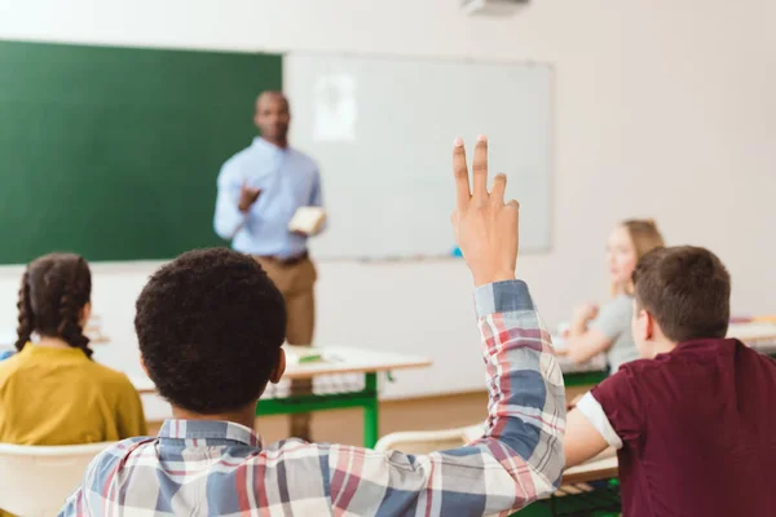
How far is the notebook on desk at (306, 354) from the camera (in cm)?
310.0
